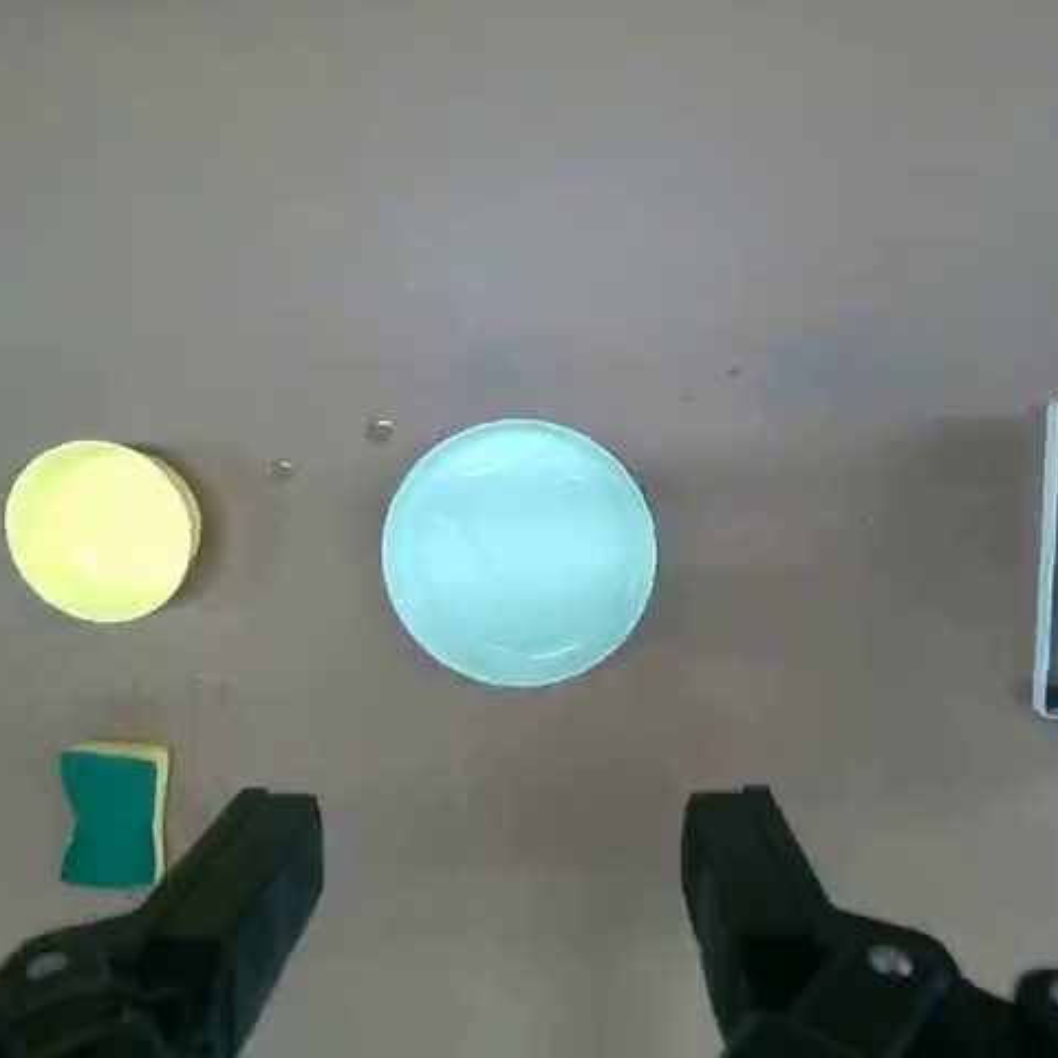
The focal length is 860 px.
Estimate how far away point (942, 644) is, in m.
0.607
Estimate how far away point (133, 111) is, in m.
0.538
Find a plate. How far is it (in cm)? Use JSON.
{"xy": [519, 552], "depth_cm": 59.1}
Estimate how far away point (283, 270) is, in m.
0.557
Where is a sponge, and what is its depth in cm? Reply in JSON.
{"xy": [117, 812], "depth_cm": 61.6}
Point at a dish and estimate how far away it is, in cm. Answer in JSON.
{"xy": [104, 530], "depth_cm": 58.3}
